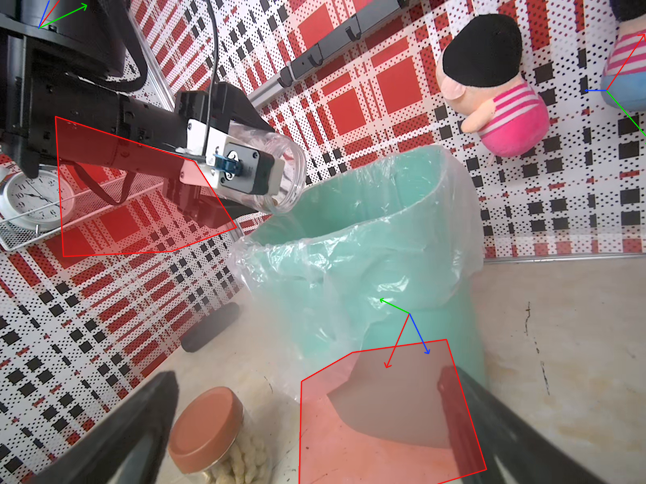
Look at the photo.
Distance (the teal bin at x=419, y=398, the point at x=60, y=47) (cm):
38.1
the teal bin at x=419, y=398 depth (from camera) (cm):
26.0
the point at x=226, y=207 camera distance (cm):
27.4
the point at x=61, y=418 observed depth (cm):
56.5
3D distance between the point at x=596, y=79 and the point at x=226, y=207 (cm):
51.6
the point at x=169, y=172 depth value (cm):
23.3
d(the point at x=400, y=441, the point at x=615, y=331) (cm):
28.0
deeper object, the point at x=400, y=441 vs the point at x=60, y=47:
point at x=400, y=441
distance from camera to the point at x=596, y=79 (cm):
39.1
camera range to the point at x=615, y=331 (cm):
34.3
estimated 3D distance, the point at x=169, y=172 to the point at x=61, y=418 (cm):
69.4
